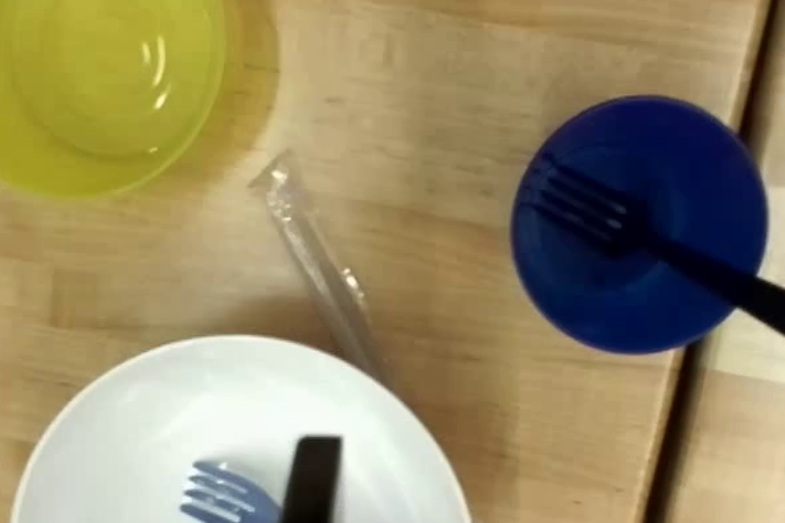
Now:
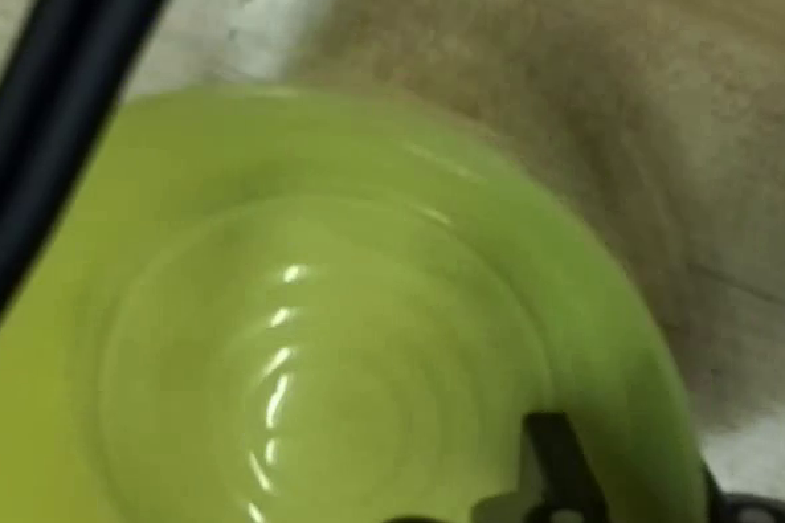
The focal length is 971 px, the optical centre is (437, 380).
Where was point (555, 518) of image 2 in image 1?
on the gripper
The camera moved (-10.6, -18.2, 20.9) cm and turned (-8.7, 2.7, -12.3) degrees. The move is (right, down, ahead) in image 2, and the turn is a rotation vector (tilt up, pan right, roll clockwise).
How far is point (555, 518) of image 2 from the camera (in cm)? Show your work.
Same point in image 1: it moves with the camera, so can't triangulate
Depth by eye: about 12.8 cm
